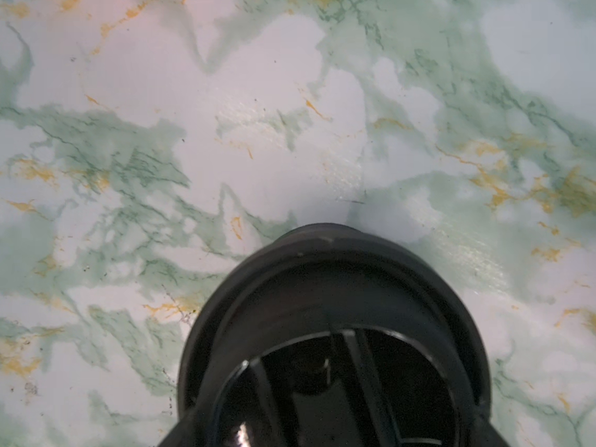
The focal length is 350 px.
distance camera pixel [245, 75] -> About 7.2 in.
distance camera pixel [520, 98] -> About 6.1 in.
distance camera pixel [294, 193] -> About 7.3 in.
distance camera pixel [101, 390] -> About 9.2 in.
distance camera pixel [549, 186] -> About 6.1 in.
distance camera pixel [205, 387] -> About 3.3 in.
